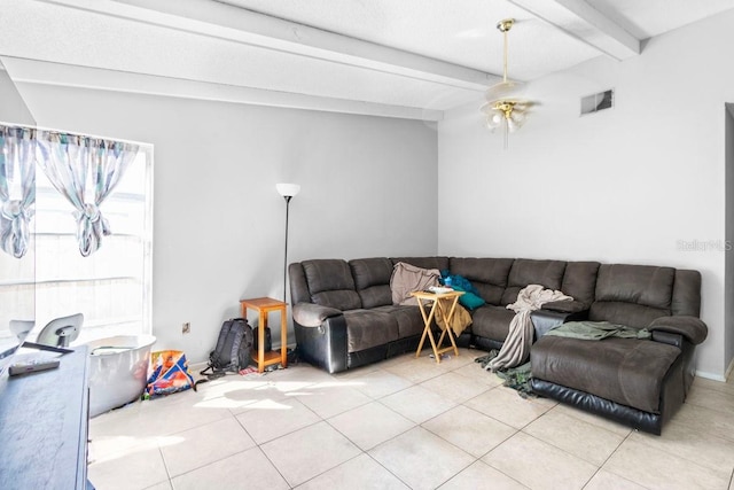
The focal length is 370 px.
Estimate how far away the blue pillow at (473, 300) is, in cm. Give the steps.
Endpoints: (462, 293), (481, 307)
True size ≈ 26.3 cm
Size in pixels = √((481 − 462)² + (307 − 293)²) = 24 px
Distance = focal length × true size ÷ size in pixels = 370 × 26.3 ÷ 24 = 405.5 cm
